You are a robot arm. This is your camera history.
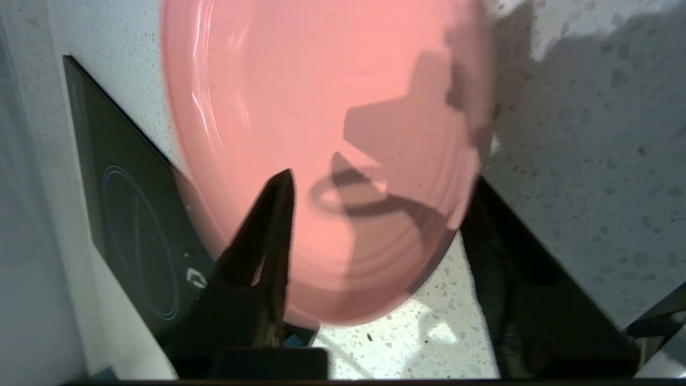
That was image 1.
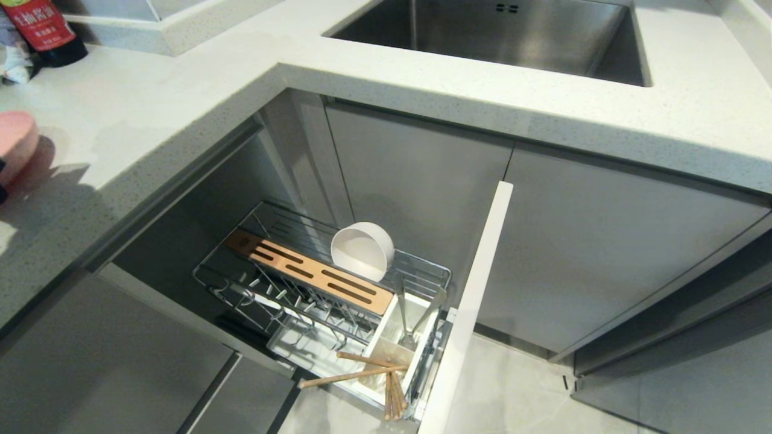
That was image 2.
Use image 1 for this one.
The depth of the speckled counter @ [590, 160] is 4.5 inches.
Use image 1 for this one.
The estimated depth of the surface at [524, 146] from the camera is 5.0 inches.
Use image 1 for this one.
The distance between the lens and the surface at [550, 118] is 4.7 inches.
